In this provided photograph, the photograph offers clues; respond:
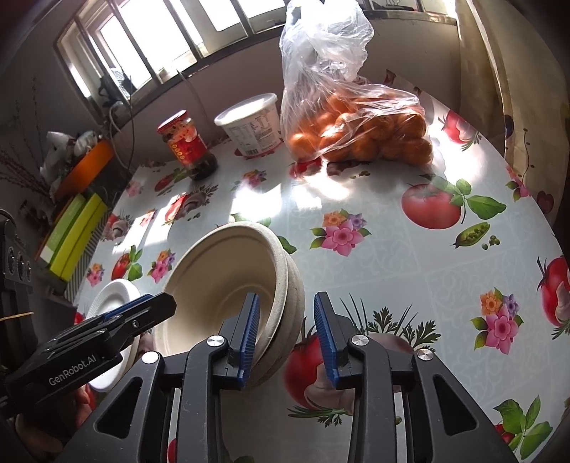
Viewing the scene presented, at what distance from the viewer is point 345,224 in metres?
0.216

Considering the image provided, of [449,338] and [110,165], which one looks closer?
[449,338]

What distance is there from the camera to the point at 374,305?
159 mm

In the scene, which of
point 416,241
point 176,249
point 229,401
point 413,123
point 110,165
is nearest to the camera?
point 229,401

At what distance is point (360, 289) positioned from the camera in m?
0.171

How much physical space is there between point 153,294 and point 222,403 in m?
0.179

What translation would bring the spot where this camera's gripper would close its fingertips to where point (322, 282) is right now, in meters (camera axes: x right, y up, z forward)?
(0.033, 0.002, 0.058)

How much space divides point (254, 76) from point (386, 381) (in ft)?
1.865

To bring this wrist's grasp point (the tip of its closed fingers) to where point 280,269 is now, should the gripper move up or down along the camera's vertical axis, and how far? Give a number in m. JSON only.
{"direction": "up", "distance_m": 0.021}

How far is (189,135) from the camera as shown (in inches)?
13.13

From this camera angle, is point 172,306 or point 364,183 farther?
point 364,183

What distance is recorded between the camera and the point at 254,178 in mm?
327

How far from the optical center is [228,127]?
0.320 metres

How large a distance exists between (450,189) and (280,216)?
205mm

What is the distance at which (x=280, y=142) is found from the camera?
1.238ft

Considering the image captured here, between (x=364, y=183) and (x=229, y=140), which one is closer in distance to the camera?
(x=364, y=183)

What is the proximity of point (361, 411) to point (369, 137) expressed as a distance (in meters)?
0.267

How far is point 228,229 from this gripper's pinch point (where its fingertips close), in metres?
0.080

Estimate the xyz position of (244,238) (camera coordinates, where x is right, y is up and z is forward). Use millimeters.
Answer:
(-31, 3, 172)

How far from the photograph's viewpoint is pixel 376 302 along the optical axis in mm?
160

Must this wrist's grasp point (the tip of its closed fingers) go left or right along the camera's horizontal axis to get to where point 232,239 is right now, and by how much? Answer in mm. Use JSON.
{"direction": "left", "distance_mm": 44}

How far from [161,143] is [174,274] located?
0.558 meters

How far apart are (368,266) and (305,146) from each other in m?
0.189

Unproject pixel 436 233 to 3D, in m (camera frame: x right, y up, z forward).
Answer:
(0.144, 0.008, 0.171)

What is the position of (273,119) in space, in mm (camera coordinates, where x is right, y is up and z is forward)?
(-19, 209, 332)

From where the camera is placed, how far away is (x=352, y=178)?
0.252 meters

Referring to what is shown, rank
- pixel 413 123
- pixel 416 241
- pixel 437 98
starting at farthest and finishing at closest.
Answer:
pixel 437 98
pixel 413 123
pixel 416 241
